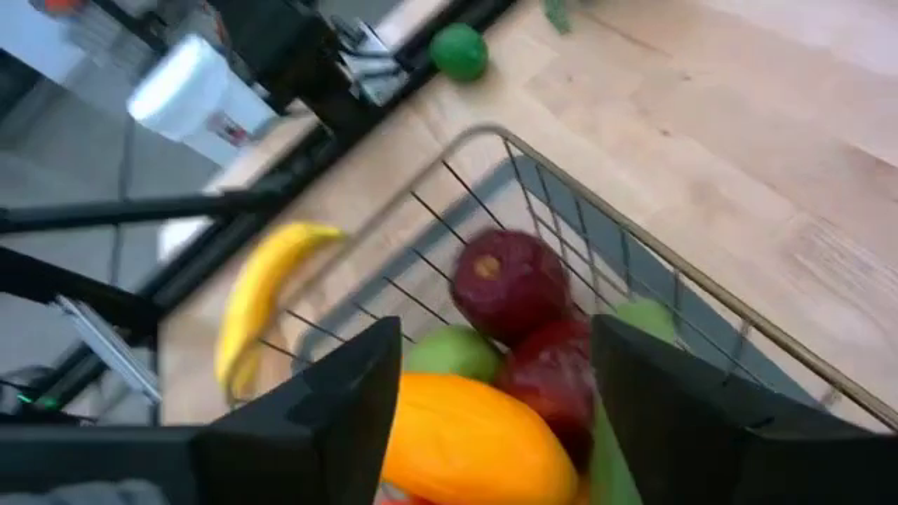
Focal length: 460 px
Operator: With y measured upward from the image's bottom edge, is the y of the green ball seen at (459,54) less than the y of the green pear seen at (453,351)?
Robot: no
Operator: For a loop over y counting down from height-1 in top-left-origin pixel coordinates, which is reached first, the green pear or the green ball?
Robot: the green pear
